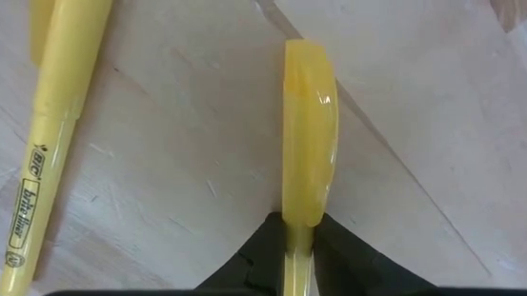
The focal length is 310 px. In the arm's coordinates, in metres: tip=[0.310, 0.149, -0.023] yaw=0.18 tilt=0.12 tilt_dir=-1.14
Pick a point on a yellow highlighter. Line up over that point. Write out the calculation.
Yellow highlighter: at (41, 162)
Where the gripper would land: (296, 226)
Error right in the picture ≈ -0.068 m
Error up in the picture ≈ 0.034 m
Picture right, in the arm's axes = (cos(yaw), sin(yaw)) = (cos(0.18), sin(0.18)) = (0.984, 0.179)
Picture up, in the arm's axes = (-sin(yaw), cos(yaw)) = (-0.179, 0.984)
Move = error right * picture right + error up * picture up = -0.068 * (0.984, 0.179) + 0.034 * (-0.179, 0.984) = (-0.073, 0.021) m
Target = tip + move = (0.310, 0.149) + (-0.073, 0.021) = (0.237, 0.170) m
Distance to move = sqrt((-0.073)^2 + 0.021^2) = 0.076 m
Lined up before moving (within 0.02 m)? 0.076 >= 0.02, so no
